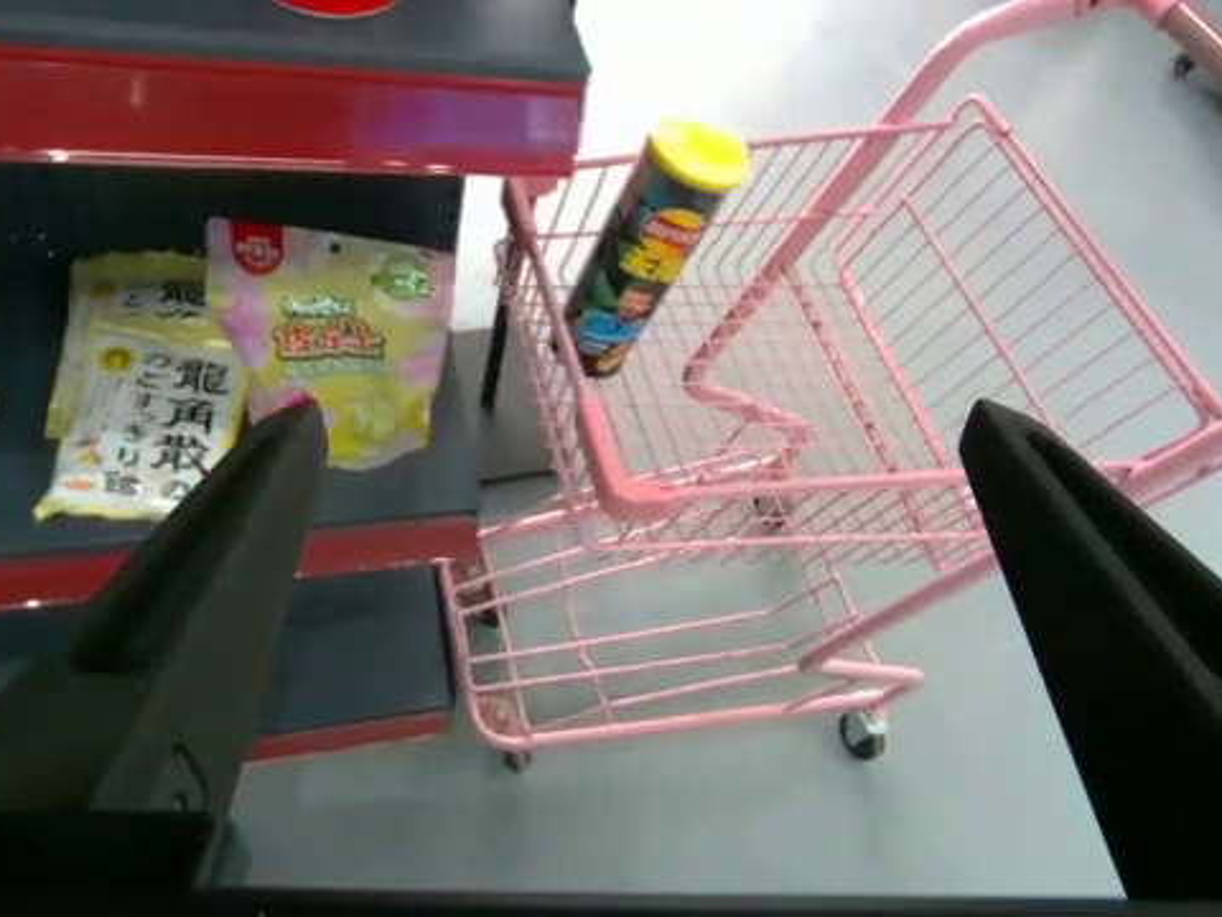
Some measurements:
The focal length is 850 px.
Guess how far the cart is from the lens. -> 1729 mm
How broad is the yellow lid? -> 62 mm
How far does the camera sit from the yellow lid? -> 532 mm
